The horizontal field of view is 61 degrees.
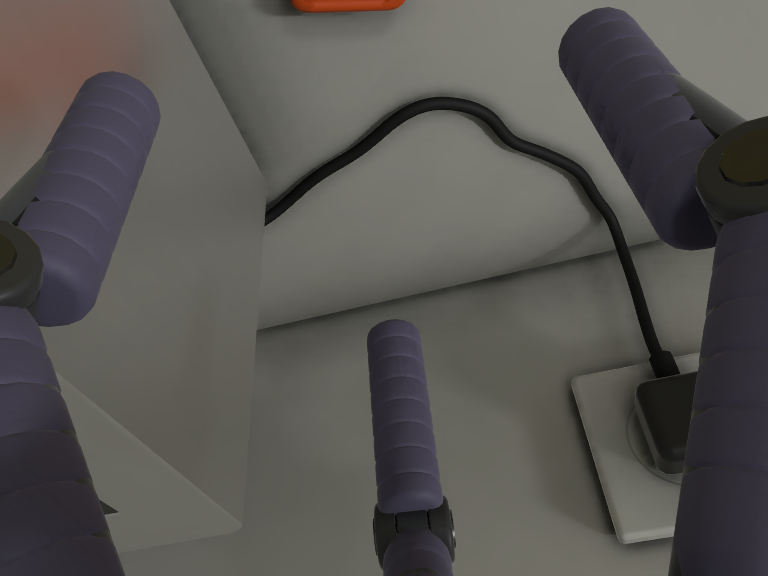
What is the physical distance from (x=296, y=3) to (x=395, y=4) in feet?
0.124

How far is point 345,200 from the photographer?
0.342 meters

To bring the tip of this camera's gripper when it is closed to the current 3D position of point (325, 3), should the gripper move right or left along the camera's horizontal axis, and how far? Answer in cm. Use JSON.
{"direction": "left", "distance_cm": 2.0}

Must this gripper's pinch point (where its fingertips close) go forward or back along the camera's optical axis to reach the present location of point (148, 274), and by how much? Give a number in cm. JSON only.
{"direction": "forward", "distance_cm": 5.5}

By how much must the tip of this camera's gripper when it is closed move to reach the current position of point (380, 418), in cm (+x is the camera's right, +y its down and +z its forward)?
(0.1, 4.7, 1.7)

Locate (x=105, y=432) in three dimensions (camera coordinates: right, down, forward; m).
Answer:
(-0.067, 0.035, 0.155)

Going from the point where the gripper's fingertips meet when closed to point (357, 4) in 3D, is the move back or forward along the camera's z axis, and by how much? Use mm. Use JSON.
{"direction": "forward", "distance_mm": 118}

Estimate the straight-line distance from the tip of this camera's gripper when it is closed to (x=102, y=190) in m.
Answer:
0.053

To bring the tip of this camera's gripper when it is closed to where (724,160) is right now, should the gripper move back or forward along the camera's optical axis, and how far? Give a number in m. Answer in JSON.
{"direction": "back", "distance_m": 0.055}

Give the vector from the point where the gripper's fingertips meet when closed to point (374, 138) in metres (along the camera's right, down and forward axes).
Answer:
(-0.002, -0.053, 0.178)

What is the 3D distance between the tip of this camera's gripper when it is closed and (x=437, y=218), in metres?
0.231

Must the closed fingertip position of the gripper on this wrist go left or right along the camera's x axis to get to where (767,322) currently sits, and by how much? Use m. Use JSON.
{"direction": "right", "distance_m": 0.039}

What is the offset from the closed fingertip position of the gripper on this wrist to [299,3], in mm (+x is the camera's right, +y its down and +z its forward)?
(-30, -90, 116)

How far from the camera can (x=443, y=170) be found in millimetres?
332

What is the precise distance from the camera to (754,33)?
0.937ft

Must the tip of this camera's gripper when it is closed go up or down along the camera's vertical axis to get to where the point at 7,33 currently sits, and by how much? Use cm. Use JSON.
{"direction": "up", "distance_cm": 4.0}

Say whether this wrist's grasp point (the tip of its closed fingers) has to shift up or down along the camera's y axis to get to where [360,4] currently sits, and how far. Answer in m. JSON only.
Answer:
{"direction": "up", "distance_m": 0.091}

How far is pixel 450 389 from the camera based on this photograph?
0.360 meters
